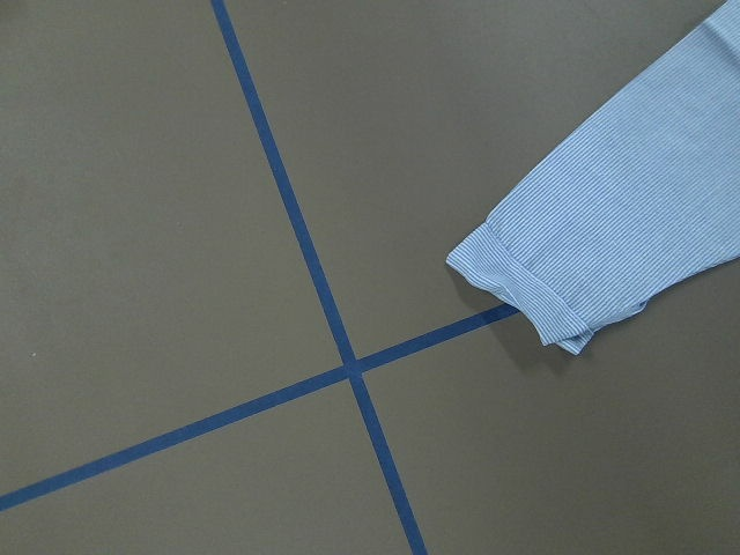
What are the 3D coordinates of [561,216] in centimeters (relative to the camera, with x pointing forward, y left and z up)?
(40.4, -14.3, 4.8)

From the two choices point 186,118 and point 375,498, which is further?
point 186,118

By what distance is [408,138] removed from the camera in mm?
418

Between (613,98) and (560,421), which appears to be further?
(613,98)

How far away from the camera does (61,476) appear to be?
38.7 centimetres

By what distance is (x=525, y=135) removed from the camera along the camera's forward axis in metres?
0.417

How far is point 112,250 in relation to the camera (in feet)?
1.345

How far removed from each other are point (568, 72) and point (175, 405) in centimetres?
39.4

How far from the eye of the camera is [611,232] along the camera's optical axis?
403mm

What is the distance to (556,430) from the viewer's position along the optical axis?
38.7cm

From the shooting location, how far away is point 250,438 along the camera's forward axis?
389 mm

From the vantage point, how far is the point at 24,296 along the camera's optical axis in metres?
0.406

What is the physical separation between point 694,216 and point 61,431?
49.7cm

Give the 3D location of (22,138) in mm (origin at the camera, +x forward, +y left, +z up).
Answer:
(423, 275, 113)

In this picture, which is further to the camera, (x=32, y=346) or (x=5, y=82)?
(x=5, y=82)

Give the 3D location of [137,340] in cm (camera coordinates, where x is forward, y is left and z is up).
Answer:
(40.0, 17.4, -4.5)

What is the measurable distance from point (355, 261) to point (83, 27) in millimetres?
295

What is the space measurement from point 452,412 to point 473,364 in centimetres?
3.8

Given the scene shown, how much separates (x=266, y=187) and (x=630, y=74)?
0.299 meters

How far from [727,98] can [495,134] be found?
18.4 cm

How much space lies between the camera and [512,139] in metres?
0.417
